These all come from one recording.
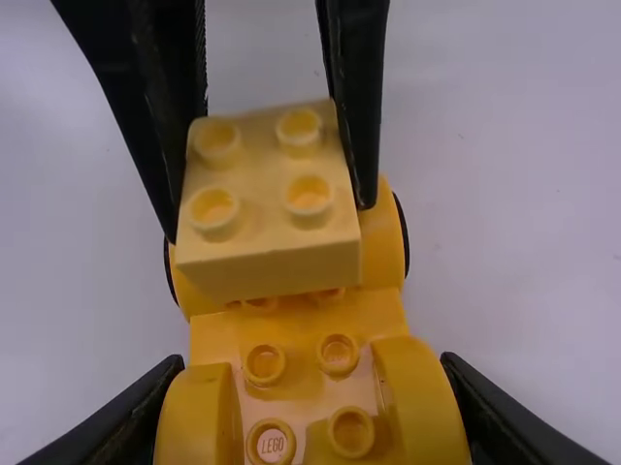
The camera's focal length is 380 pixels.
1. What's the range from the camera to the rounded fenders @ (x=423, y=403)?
6.8 centimetres, roughly.
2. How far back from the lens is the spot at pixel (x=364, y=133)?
About 6.9 centimetres.
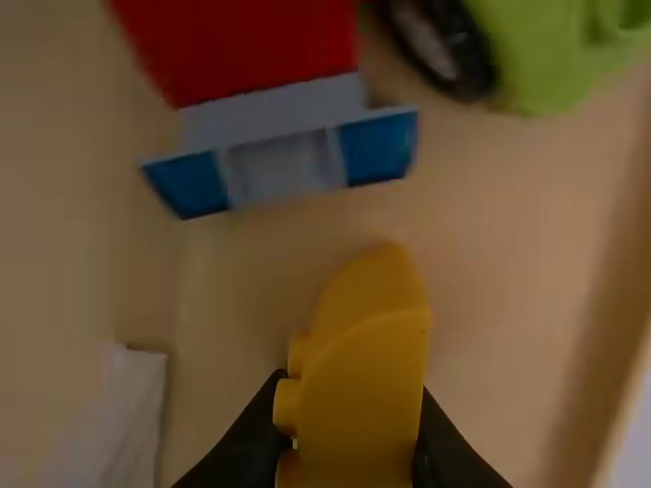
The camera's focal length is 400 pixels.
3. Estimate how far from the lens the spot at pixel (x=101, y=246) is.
Approximately 8.9 centimetres.
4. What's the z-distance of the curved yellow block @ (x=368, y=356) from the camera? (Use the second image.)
Depth: 6.1 centimetres.
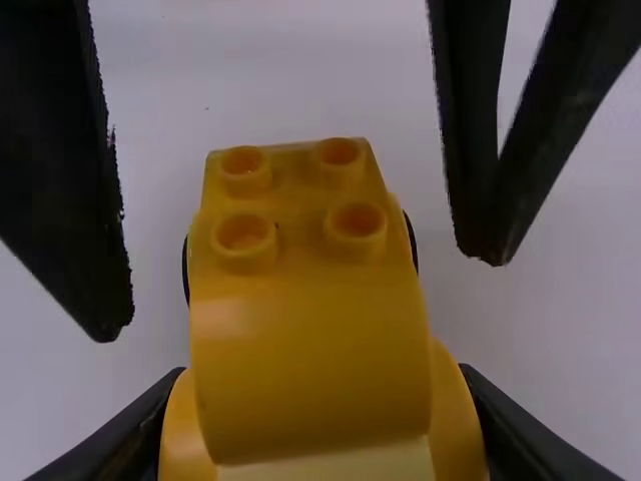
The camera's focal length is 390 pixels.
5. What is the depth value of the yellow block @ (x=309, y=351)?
Roughly 5.4 centimetres.
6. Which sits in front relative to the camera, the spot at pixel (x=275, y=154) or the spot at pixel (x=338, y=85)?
The spot at pixel (x=275, y=154).
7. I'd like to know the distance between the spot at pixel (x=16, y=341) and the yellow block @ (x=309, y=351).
Just about 11.2 centimetres.
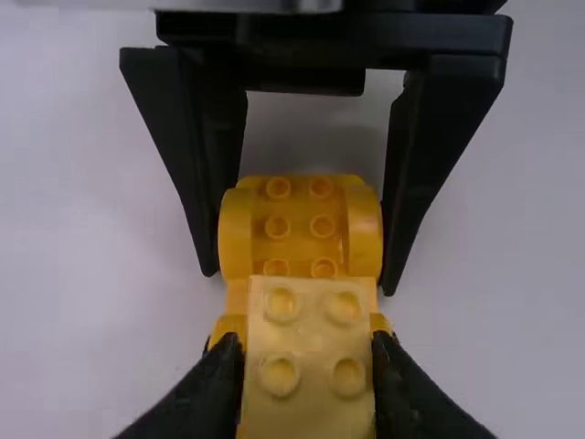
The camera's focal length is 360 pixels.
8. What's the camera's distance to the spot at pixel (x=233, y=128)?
Maybe 14.2 centimetres.
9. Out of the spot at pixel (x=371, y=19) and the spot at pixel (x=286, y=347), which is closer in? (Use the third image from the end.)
That would be the spot at pixel (x=371, y=19).
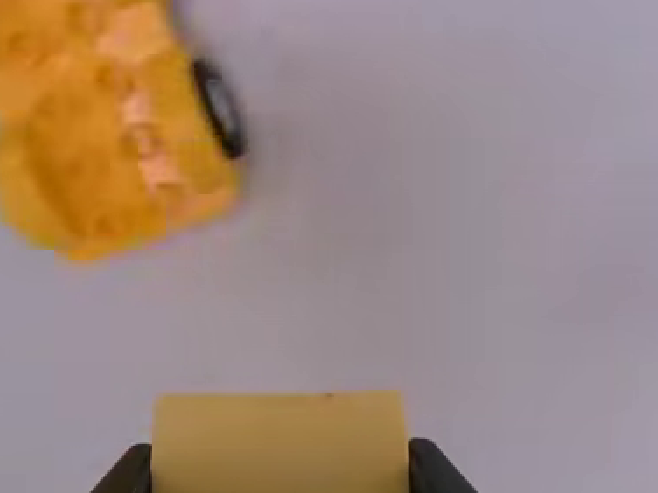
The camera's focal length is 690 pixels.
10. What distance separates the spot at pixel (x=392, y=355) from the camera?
Looks like 20.5 centimetres.
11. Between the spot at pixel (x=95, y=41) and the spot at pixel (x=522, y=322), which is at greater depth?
Looks like the spot at pixel (x=522, y=322).
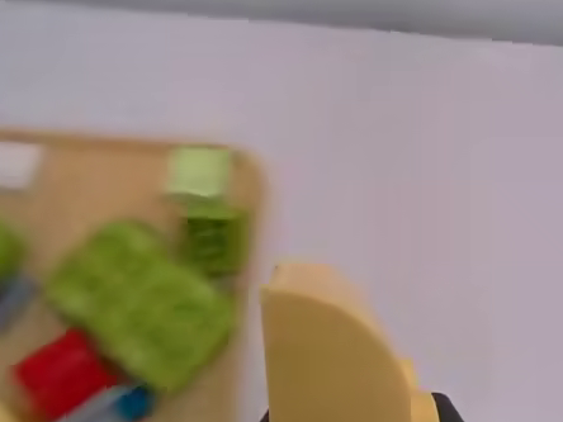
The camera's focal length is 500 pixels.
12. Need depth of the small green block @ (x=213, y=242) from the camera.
I'd estimate 27.5 centimetres.
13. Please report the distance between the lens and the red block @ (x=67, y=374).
Estimated at 24.2 centimetres.
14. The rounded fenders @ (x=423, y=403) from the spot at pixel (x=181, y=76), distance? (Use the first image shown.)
Close to 8.6 centimetres.
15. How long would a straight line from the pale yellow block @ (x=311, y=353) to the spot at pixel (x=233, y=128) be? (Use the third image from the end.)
About 9.3 centimetres.
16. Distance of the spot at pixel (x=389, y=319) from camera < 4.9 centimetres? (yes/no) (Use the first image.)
No
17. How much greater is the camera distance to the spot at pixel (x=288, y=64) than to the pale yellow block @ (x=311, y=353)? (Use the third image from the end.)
The spot at pixel (x=288, y=64) is farther by 4.3 centimetres.
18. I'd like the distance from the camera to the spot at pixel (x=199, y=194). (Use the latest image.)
Maybe 28.9 centimetres.
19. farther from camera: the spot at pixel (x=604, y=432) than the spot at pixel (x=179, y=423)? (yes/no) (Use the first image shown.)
Yes
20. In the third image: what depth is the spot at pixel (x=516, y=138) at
Looks like 6.7 centimetres.
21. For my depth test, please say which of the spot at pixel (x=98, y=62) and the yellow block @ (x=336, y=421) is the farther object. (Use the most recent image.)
The spot at pixel (x=98, y=62) is further away.
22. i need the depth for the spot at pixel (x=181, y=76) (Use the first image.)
Close to 8.7 centimetres.
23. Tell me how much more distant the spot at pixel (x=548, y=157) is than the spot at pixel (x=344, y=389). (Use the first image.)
by 6.1 centimetres
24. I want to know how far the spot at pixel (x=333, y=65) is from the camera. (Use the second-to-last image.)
I'd say 18.1 centimetres.
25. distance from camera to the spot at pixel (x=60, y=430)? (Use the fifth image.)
About 21.0 centimetres from the camera.
